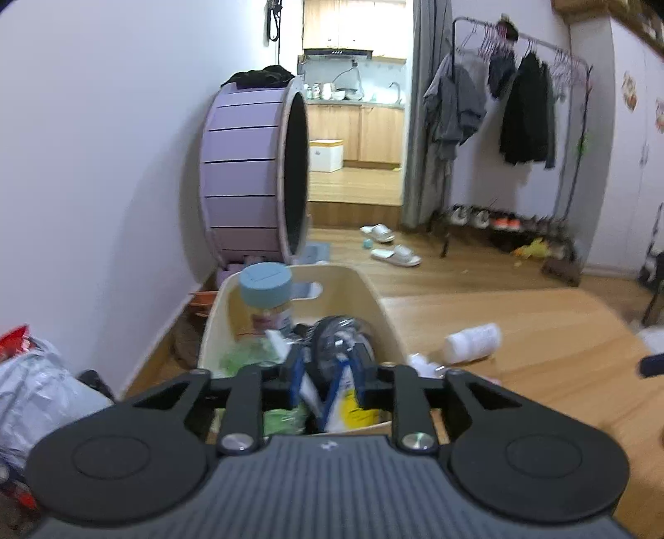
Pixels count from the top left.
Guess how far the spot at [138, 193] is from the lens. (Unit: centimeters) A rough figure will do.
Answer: 75 centimeters
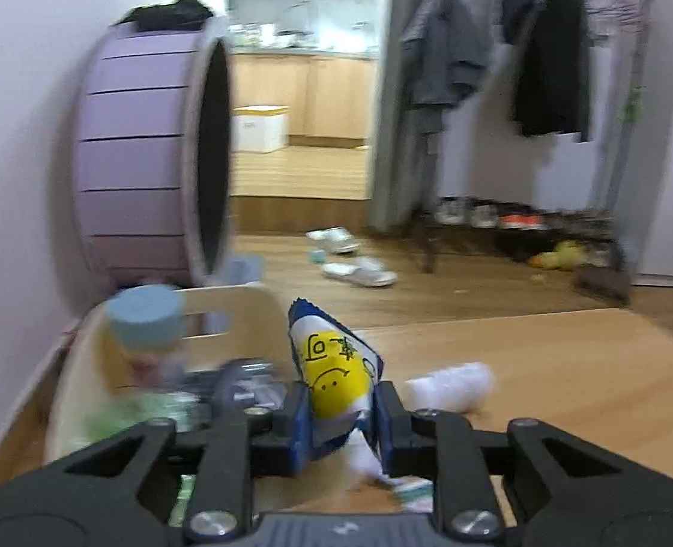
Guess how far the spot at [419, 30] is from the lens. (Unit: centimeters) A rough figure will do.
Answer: 151 centimeters
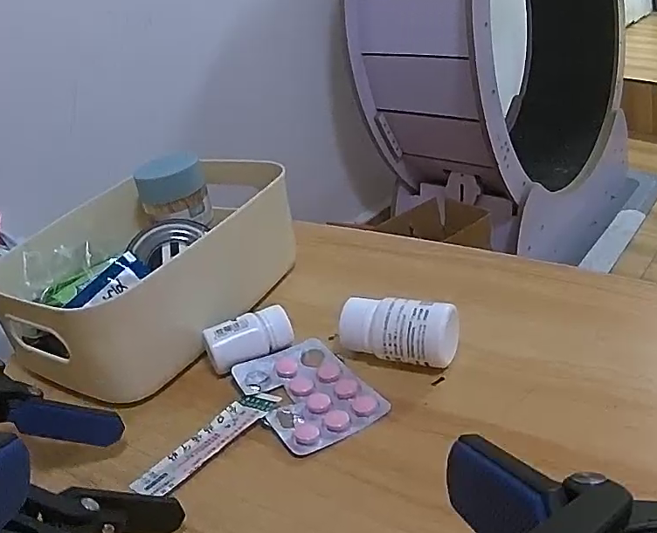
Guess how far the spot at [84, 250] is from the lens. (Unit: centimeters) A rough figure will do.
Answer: 45 centimeters
